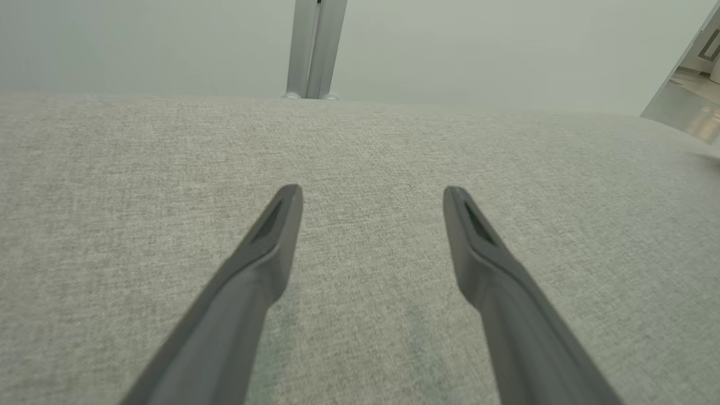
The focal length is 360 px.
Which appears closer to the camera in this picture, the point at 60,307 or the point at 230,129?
the point at 60,307

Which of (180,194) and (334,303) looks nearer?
(334,303)

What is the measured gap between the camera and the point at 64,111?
0.639ft

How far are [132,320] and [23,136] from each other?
0.129 m

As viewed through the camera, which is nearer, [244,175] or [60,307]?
[60,307]

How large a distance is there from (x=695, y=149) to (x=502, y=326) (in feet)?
1.709

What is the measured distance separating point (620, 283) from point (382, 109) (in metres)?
0.206

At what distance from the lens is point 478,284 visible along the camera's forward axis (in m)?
0.079

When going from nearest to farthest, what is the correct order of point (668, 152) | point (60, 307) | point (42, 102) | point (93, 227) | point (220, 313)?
point (220, 313), point (60, 307), point (93, 227), point (42, 102), point (668, 152)

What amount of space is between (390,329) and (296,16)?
502mm

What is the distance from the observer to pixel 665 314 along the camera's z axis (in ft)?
0.527

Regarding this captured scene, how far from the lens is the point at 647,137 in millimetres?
400

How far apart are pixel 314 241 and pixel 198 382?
3.58 inches

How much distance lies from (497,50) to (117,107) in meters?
0.660

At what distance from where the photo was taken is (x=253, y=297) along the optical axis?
7.3 cm

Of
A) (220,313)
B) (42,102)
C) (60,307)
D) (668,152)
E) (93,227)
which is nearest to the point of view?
(220,313)

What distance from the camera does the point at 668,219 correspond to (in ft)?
0.762

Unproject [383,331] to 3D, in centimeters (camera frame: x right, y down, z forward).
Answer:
(0.8, 4.4, 12.3)

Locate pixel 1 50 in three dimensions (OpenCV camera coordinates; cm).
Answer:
(-43.7, -18.4, 40.0)

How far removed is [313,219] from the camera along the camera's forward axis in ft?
0.517

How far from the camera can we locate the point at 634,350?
14.0 centimetres

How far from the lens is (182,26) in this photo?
0.457m

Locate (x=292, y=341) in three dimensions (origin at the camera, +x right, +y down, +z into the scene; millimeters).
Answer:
(-21, 43, 114)
